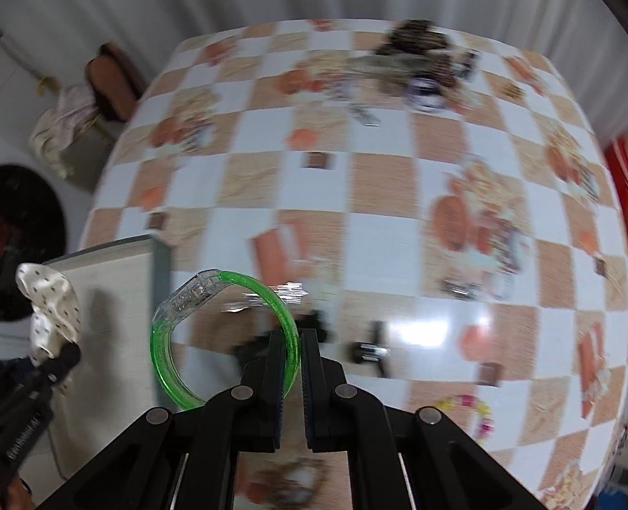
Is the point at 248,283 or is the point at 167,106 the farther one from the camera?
The point at 167,106, it's more distant.
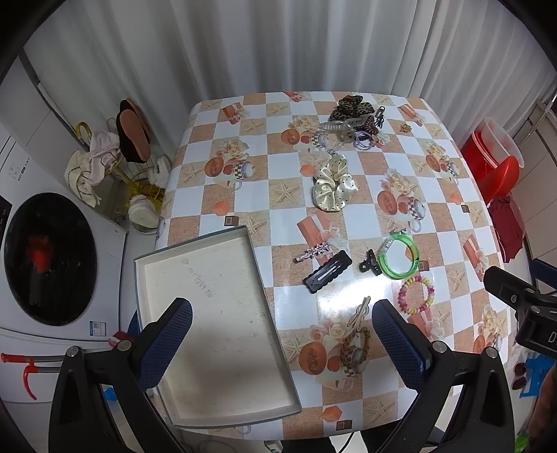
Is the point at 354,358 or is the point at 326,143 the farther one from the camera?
The point at 326,143, it's more distant.
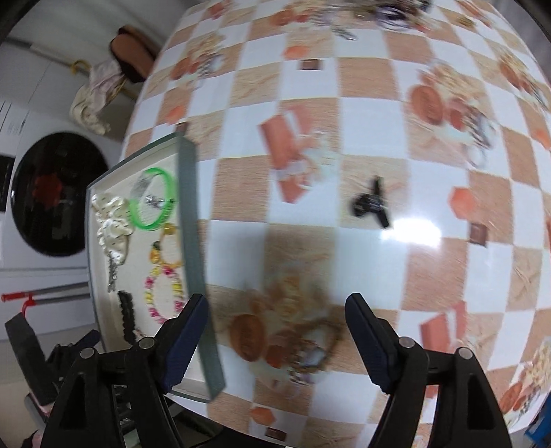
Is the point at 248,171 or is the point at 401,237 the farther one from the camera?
The point at 248,171, it's more distant.
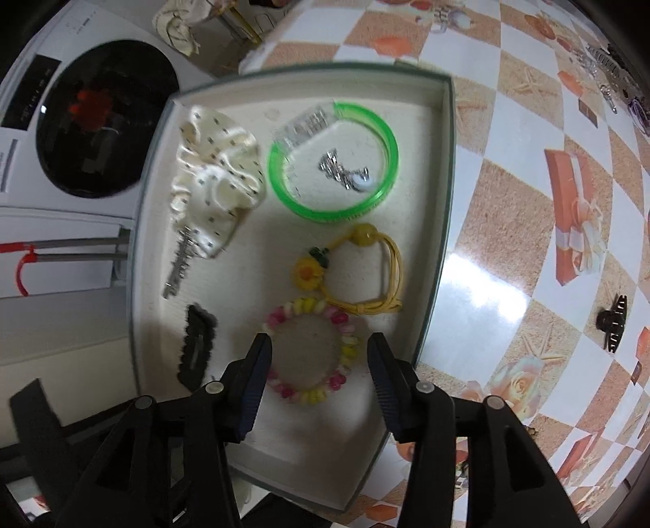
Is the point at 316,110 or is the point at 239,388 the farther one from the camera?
The point at 316,110, it's more distant.
